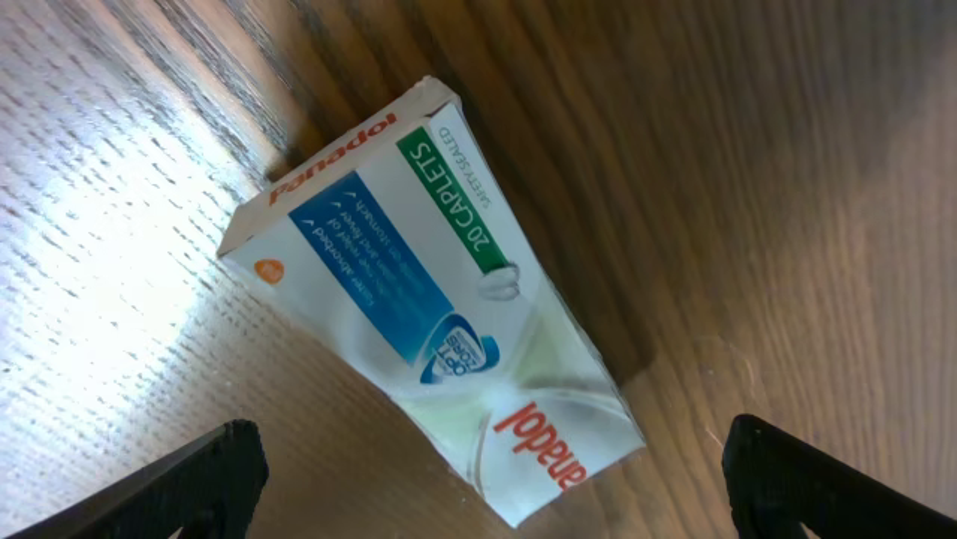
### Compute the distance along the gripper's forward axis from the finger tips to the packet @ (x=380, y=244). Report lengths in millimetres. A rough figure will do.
10

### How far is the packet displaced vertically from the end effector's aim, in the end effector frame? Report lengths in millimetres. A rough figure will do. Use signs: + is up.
38

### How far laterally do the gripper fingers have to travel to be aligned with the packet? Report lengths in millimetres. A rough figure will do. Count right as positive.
-17

